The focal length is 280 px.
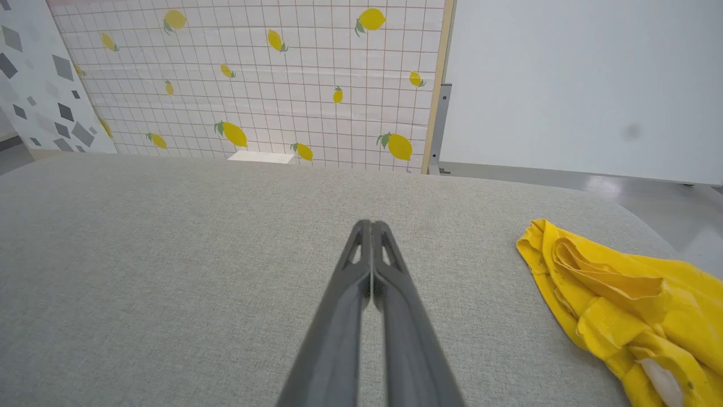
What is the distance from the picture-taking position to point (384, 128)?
0.897 metres

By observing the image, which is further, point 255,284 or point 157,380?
point 255,284

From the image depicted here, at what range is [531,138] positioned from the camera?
1006mm

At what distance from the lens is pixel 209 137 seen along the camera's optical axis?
3.340 ft

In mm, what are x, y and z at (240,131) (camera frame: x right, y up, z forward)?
(-425, 253, 984)

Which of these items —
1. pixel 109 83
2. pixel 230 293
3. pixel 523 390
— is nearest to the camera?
pixel 523 390

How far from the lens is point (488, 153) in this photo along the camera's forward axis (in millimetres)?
1062

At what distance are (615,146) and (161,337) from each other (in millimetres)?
1358

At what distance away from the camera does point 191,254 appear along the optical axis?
0.279m

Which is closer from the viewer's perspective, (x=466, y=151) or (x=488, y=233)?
(x=488, y=233)

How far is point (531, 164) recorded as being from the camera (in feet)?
3.490

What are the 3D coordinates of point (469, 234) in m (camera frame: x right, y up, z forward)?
(0.124, -0.035, 0.316)

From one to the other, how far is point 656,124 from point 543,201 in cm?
96.3

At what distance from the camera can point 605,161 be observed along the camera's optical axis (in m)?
1.013

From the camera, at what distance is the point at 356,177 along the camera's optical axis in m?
0.431

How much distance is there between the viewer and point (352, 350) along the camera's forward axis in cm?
6.2

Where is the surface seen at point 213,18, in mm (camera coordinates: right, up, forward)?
(-425, 536, 784)

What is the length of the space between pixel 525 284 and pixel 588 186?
3.645 ft

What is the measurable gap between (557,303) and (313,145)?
33.71 inches

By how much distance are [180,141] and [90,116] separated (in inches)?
14.90

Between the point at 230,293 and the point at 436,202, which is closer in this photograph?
the point at 230,293

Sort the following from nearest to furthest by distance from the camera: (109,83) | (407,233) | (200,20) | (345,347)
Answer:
(345,347), (407,233), (200,20), (109,83)

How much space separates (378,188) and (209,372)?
0.283 meters
